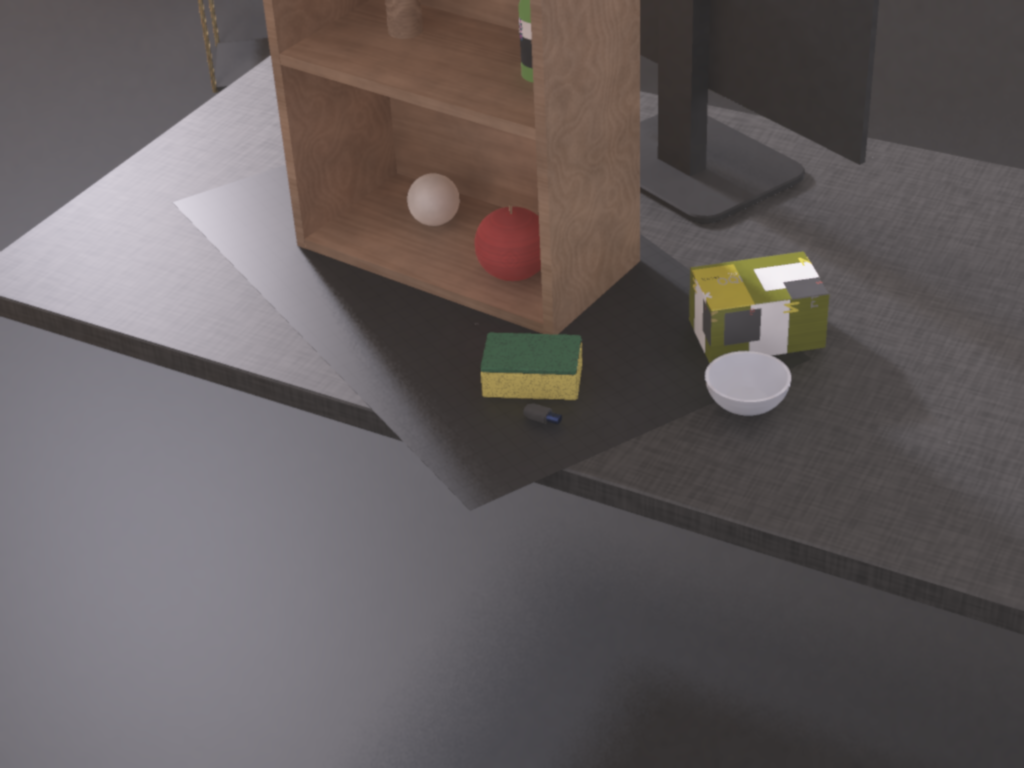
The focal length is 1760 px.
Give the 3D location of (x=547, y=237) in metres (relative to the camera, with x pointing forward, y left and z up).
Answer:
(1.700, -0.034, 0.142)

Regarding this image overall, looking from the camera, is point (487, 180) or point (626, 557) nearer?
point (487, 180)

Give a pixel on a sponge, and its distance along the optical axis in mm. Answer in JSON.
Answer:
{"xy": [531, 366], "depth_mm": 1671}

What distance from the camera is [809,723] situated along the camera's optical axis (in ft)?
7.118

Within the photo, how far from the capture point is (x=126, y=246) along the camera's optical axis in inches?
76.66

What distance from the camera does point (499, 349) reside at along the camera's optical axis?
1695mm

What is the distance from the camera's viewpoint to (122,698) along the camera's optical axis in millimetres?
2255

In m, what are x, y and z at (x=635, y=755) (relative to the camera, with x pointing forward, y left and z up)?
(2.141, -0.150, -0.453)

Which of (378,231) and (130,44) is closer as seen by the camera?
(378,231)

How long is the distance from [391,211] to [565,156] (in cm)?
34.0

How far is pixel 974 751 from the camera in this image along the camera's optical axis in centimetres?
212.2

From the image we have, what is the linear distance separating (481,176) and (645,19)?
10.34 inches

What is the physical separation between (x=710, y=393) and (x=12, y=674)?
1.126 meters

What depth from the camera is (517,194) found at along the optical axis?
6.333ft

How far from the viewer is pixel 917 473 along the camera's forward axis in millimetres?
1576

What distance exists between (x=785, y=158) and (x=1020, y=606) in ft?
2.416

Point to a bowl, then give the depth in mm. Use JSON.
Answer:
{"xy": [747, 382], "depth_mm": 1684}

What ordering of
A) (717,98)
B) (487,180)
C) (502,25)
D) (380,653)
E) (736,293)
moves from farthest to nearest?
(717,98), (380,653), (487,180), (502,25), (736,293)

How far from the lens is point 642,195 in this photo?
198.5 centimetres
